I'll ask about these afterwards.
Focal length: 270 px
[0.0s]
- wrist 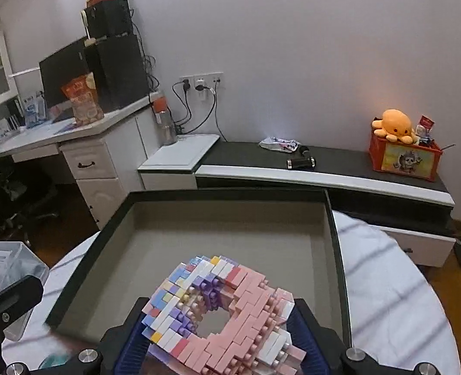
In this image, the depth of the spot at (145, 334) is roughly 82 mm.
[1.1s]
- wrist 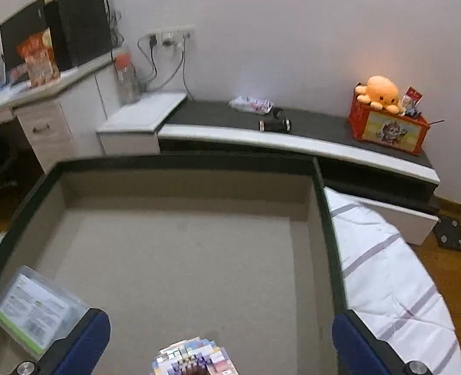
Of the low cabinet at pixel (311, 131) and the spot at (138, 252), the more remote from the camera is the low cabinet at pixel (311, 131).
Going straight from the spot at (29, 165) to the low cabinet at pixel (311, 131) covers 2061 mm.
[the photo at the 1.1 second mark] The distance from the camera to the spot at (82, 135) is 1004 mm.
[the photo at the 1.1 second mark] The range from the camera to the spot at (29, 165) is 1730 mm.
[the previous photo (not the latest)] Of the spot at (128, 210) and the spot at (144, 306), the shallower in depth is the spot at (144, 306).
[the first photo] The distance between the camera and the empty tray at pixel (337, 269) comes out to 235 mm.
